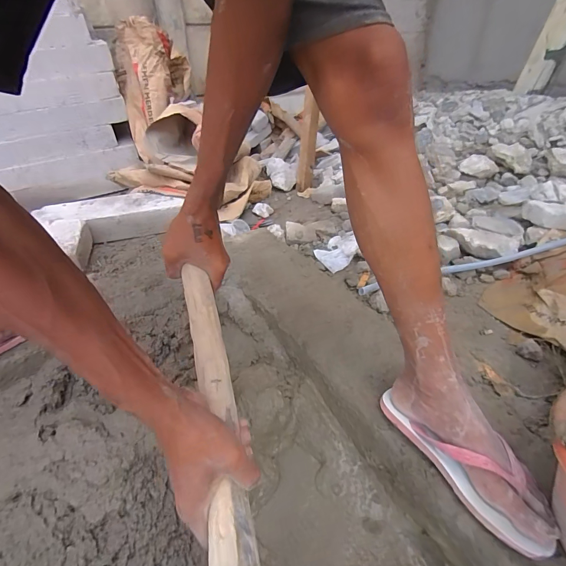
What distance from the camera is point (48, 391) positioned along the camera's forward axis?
0.685 m

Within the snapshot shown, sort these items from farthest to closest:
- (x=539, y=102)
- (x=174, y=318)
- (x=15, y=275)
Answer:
(x=539, y=102), (x=174, y=318), (x=15, y=275)

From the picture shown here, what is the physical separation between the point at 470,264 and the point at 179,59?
1854 mm

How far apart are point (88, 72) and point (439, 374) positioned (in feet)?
5.222

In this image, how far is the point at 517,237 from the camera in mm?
979

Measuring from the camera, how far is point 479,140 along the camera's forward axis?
4.521 ft

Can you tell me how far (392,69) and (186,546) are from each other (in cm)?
67.0

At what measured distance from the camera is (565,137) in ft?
4.094

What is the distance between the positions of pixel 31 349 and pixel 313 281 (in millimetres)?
617

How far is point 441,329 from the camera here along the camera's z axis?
46.4cm

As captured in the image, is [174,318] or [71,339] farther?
[174,318]

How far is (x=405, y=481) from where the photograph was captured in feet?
1.667

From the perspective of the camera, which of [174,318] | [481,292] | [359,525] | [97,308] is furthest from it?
[481,292]

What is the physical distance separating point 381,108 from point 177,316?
61.1 cm

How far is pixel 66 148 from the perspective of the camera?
4.511ft

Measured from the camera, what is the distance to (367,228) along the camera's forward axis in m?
0.426

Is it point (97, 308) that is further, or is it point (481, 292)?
point (481, 292)

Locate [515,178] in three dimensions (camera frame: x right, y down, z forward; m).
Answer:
(0.837, -0.377, 1.210)

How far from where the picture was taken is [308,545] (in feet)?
1.733

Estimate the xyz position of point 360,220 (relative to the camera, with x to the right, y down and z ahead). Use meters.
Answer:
(0.099, -0.081, 0.431)

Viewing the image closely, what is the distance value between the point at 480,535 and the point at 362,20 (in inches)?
23.03

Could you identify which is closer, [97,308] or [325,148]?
[97,308]

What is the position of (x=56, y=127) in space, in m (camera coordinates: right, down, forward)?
(-0.897, -0.620, 1.324)
